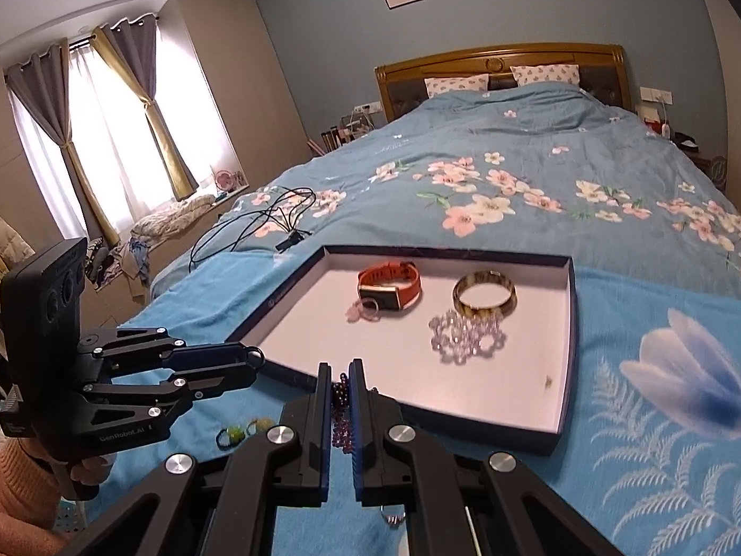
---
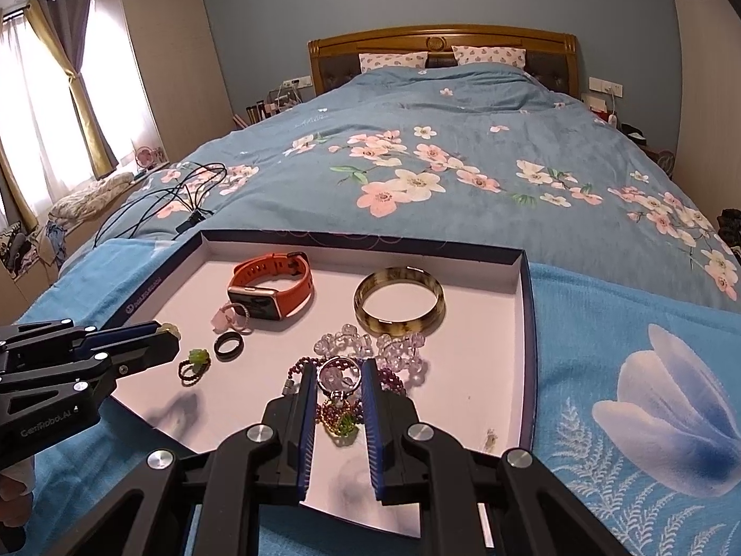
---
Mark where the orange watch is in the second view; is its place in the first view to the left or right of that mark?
right
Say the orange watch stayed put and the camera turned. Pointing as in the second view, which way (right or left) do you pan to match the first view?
left
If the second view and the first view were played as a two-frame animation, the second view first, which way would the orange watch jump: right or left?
right
